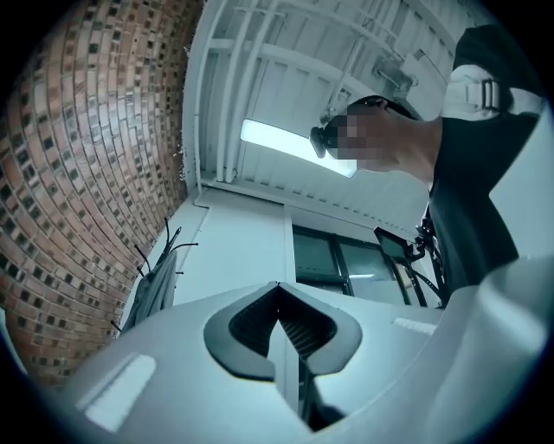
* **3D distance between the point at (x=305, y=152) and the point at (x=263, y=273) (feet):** 3.9
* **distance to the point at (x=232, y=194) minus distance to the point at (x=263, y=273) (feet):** 2.0
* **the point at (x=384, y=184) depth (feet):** 5.8
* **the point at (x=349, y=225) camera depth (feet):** 7.1
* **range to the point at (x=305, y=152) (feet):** 3.7
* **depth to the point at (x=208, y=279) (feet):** 3.1
